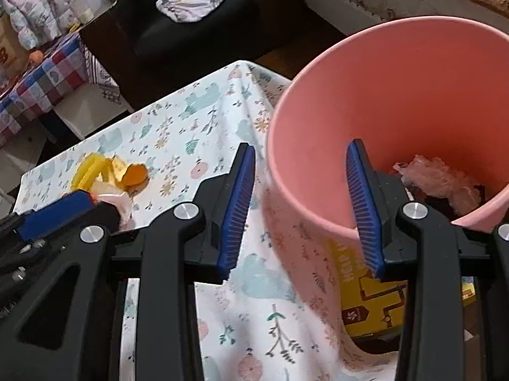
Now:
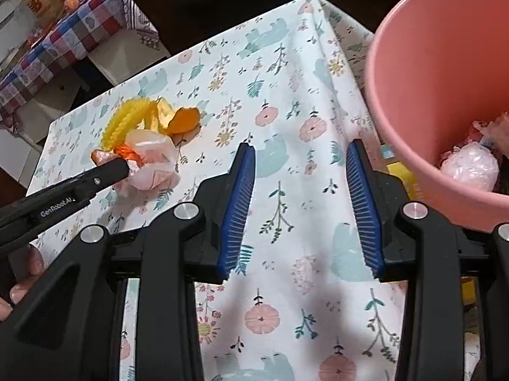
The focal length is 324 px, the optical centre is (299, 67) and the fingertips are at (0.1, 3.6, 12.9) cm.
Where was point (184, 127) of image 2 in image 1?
[135, 180]
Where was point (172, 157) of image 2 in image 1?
[126, 207]
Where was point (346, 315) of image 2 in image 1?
[255, 324]
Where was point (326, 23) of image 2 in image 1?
[254, 86]
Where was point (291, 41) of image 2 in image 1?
[221, 104]
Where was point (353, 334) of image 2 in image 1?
[259, 338]
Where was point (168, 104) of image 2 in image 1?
[121, 161]
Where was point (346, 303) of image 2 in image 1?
[254, 316]
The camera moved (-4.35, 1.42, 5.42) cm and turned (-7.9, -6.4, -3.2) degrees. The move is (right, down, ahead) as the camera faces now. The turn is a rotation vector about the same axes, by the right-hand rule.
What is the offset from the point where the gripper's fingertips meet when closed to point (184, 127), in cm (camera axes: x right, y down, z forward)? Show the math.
Match in image 1: (135, 180)
Lens distortion: too large to triangulate
Estimated depth ≈ 29.3 cm
Right of the camera ≈ -11.0 cm
Down from the camera ≈ 5.7 cm
Offset = (right, down, depth) − fingertips = (-11.0, 5.7, 29.3) − (0.1, 3.6, 12.9) = (-11.1, 2.1, 16.4) cm
Between the fingers? no
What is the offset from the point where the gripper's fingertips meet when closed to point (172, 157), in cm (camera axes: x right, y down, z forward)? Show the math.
Match in image 1: (126, 207)
Lens distortion: too large to triangulate
Estimated depth ≈ 26.2 cm
Right of the camera ≈ -11.3 cm
Down from the camera ≈ 7.9 cm
Offset = (right, down, depth) − fingertips = (-11.3, 7.9, 26.2) − (0.1, 3.6, 12.9) = (-11.4, 4.3, 13.3) cm
Between the fingers? no
